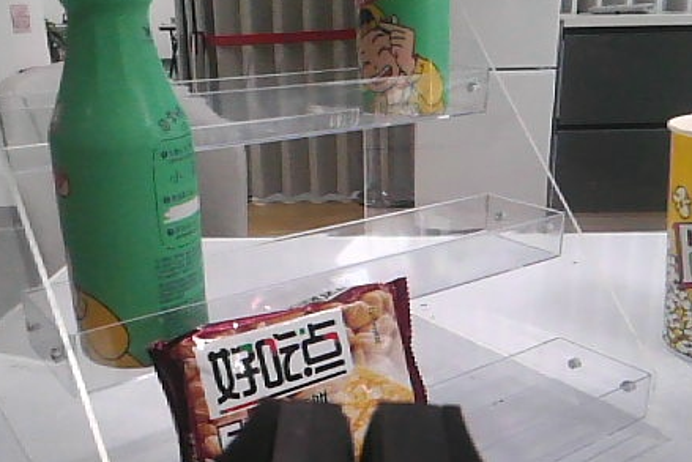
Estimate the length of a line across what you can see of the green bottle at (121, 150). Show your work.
Real size ≈ 6.5 cm
Edge pixels: (50, 157), (195, 144)
Size in pixels = √((195 − 50)² + (157 − 144)²) = 146 px
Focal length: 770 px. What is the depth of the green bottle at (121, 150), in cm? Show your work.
Depth = focal length × real size ÷ size in pixels = 770 × 6.5 ÷ 146 = 34.3 cm
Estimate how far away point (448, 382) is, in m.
0.577
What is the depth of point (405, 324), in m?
0.416
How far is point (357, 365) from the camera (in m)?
0.393
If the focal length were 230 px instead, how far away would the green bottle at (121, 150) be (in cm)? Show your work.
Depth = focal length × real size ÷ size in pixels = 230 × 6.5 ÷ 146 = 10.2 cm
